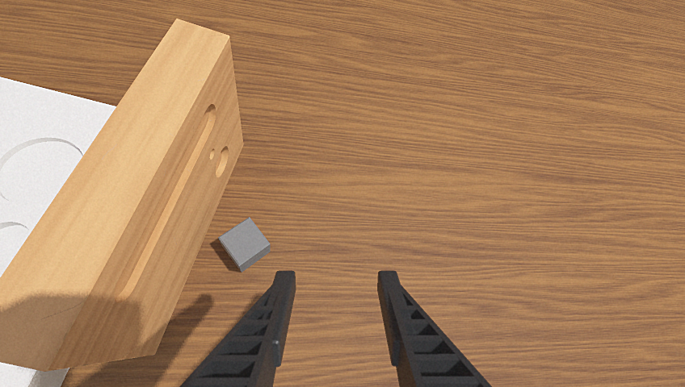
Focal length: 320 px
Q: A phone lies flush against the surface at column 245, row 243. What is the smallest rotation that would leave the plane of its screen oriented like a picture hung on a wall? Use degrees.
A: 90
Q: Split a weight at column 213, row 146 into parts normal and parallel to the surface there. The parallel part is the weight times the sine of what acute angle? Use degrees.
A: 89
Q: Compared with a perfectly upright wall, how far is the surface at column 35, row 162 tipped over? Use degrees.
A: 90
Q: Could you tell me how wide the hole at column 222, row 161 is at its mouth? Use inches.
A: 1
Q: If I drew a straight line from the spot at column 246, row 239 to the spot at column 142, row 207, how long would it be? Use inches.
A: 4
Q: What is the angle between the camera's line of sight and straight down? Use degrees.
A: 27
